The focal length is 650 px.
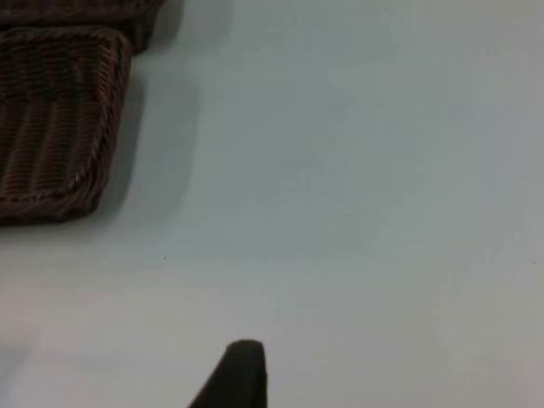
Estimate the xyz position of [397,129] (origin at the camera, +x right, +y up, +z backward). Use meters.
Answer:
(0.105, 0.063, -0.542)

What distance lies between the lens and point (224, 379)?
98mm

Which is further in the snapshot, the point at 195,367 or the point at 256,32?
the point at 256,32

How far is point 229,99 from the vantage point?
582 millimetres

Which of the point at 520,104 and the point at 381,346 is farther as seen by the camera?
the point at 520,104

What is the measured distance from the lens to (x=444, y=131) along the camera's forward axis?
53.6 centimetres

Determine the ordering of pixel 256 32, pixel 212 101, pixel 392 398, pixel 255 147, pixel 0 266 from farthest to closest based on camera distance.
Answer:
pixel 256 32
pixel 212 101
pixel 255 147
pixel 0 266
pixel 392 398

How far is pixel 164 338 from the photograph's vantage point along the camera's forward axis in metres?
0.43

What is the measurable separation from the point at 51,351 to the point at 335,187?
23.3 cm

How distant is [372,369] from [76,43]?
0.36 metres

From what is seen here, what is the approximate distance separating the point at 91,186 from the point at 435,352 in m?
0.26

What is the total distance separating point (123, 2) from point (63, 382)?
1.303ft

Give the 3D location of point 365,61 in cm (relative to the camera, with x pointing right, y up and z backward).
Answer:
(8.6, 13.2, -60.1)

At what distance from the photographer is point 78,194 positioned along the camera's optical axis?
1.492 feet

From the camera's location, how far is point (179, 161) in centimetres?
53.7

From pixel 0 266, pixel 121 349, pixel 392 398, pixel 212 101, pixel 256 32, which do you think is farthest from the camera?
pixel 256 32

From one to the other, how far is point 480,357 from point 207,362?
17.3 cm

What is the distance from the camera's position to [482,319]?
424 mm

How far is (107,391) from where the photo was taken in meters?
0.41

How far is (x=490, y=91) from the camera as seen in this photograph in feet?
1.84

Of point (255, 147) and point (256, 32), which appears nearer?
point (255, 147)

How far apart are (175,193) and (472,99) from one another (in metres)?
0.27

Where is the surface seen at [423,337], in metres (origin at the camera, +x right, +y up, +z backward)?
(0.098, -0.087, -0.419)
